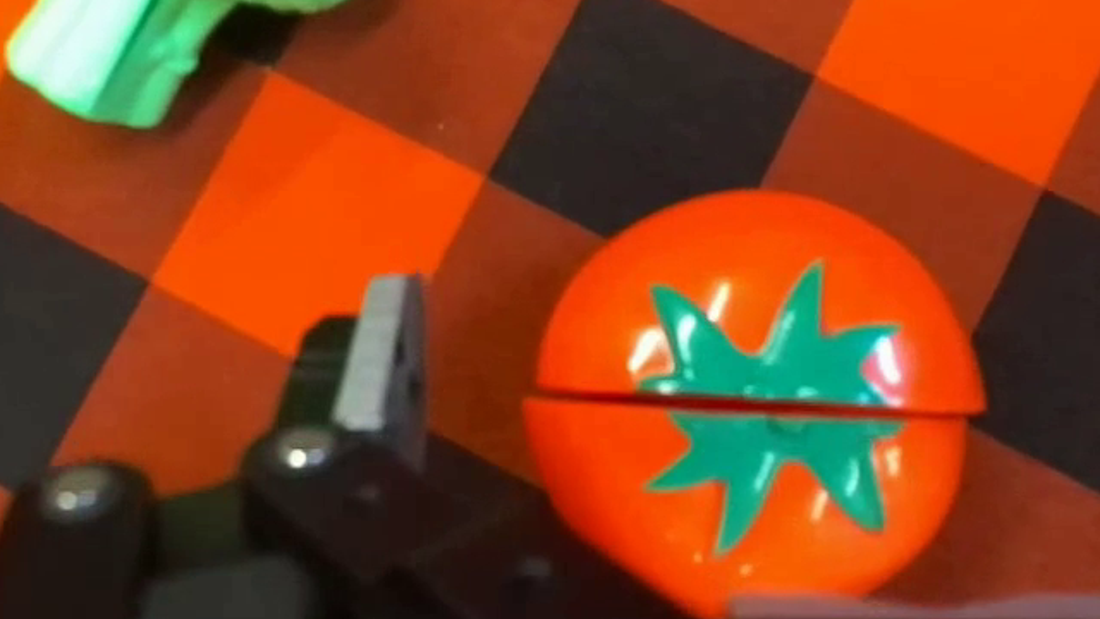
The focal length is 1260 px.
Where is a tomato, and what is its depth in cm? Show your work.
Pixel: (758, 389)
Edges: (572, 279), (940, 524)
Size in pixels = sqrt((940 - 572)^2 + (524 - 279)^2) = 442 px
Actual size: about 5.9 cm
Depth = focal length * actual size / size in pixels = 1260 * 5.9 / 442 = 16.8 cm
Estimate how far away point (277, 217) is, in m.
0.213
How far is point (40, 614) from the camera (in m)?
0.094
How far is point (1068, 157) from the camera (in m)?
0.208
